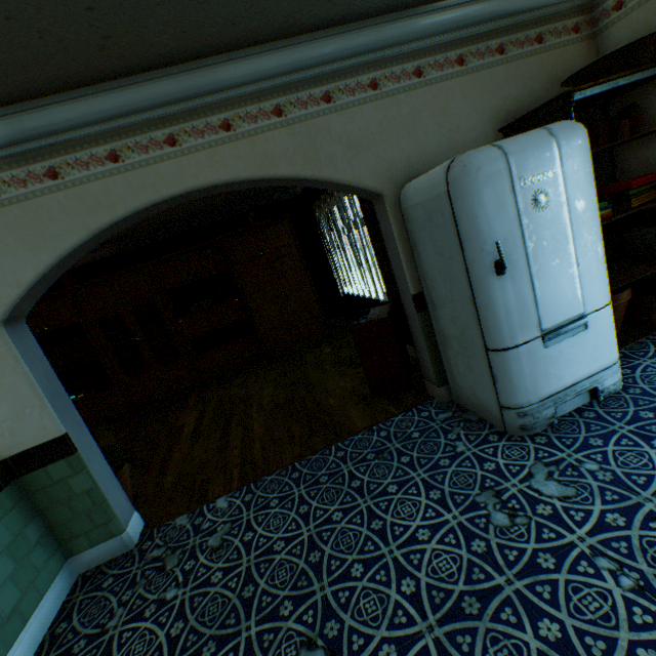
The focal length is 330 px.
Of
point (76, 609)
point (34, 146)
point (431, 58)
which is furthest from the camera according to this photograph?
point (431, 58)

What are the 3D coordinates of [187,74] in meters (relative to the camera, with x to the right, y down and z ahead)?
(-0.95, -1.71, 2.21)

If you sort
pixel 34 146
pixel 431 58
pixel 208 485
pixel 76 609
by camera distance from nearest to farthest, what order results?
1. pixel 34 146
2. pixel 76 609
3. pixel 431 58
4. pixel 208 485

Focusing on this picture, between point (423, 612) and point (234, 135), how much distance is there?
3149 mm

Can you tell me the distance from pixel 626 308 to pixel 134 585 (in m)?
5.18

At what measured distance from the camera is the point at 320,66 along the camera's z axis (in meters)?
2.45

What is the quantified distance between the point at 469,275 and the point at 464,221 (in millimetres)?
359

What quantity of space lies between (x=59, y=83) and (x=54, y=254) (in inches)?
41.4

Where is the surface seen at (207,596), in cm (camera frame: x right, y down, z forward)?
(-76, 170, 208)

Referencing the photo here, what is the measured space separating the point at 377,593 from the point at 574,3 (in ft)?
15.6

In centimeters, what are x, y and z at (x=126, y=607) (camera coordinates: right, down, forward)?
(-135, 188, 220)

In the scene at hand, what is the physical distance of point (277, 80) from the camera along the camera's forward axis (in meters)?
2.40

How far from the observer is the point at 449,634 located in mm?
1477

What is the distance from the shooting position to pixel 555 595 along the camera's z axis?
1484mm

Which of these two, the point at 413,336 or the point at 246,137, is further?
the point at 413,336

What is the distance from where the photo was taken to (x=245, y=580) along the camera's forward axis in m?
2.09

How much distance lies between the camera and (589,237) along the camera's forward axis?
227 cm

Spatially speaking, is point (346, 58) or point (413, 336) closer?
point (346, 58)

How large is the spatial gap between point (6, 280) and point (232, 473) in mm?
2417

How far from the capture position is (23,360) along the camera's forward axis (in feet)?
7.75

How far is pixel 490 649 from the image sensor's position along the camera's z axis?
138 cm

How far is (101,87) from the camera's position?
2.10m
